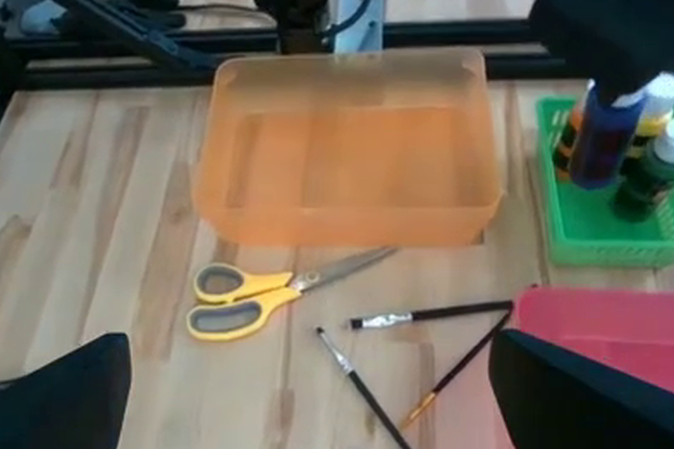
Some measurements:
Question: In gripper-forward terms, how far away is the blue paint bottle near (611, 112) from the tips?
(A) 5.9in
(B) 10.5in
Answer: B

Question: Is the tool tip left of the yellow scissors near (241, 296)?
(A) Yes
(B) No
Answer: B

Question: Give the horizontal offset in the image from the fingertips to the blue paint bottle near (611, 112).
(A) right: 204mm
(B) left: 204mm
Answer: A

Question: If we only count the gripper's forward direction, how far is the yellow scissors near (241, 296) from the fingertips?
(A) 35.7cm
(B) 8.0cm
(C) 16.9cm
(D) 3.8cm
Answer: A

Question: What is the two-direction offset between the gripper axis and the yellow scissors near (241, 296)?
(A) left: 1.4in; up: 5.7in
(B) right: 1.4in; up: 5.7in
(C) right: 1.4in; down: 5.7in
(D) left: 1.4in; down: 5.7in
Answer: D

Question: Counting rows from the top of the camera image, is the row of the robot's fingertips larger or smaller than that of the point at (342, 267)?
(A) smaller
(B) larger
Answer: B

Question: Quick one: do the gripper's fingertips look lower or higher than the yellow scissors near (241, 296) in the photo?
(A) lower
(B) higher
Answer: A

